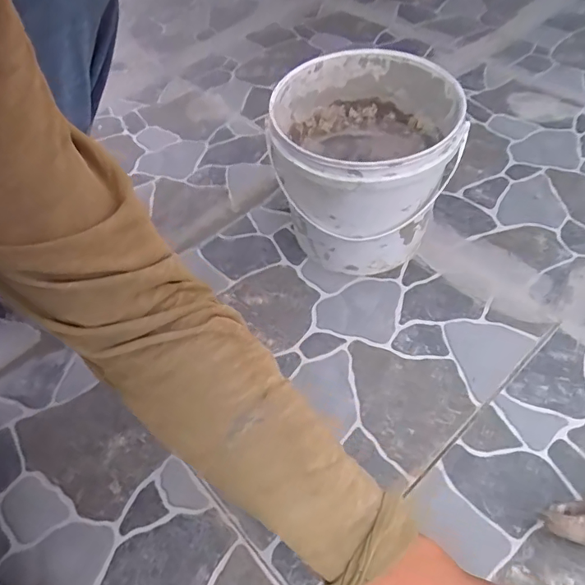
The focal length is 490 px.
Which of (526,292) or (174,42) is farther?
(174,42)

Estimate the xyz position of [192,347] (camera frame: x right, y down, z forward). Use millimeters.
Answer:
(-64, 35, 310)

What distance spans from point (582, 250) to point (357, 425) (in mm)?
365

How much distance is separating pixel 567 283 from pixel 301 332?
32.3 cm

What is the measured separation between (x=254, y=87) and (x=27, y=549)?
0.74 m

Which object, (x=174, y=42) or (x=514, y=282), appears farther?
(x=174, y=42)

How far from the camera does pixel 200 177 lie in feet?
2.41

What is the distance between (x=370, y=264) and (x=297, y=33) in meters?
0.57

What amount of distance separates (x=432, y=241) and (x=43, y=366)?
0.49 m

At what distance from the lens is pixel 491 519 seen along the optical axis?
43.8 cm

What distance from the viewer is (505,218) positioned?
0.65 m

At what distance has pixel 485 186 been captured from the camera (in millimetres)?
685

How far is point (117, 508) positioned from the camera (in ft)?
1.51

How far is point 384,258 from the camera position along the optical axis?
0.58m

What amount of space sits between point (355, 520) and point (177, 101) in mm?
763

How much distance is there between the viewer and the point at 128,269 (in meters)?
0.28

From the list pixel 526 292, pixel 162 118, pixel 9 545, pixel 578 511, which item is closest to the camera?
pixel 578 511

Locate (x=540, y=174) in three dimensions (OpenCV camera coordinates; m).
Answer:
(0.350, -0.167, 0.685)

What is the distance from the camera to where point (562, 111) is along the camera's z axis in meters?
0.80

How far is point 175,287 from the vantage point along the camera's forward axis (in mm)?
318

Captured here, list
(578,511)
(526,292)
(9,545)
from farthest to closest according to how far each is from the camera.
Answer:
1. (526,292)
2. (9,545)
3. (578,511)

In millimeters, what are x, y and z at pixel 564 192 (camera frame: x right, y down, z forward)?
(383, -141, 685)
